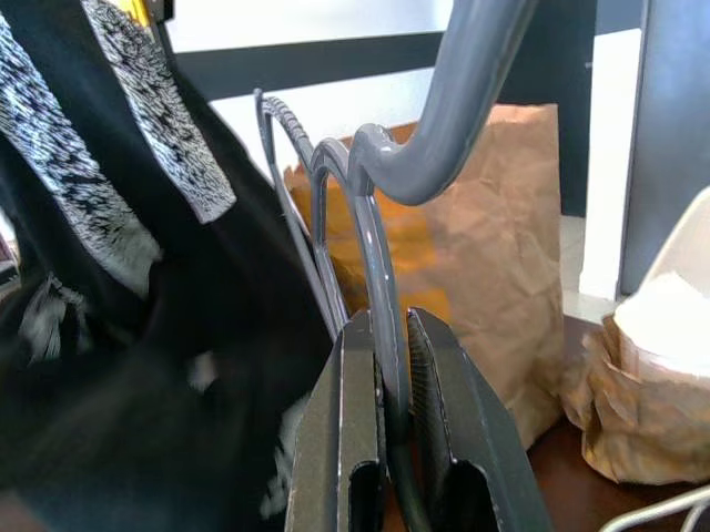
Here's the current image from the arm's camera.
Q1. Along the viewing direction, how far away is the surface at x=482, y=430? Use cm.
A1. 6.8

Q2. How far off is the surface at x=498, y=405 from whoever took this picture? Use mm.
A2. 74

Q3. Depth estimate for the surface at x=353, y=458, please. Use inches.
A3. 2.5

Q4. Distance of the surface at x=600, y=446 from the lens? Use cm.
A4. 32.5

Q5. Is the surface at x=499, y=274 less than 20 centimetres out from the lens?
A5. No

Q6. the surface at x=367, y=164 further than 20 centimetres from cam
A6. No

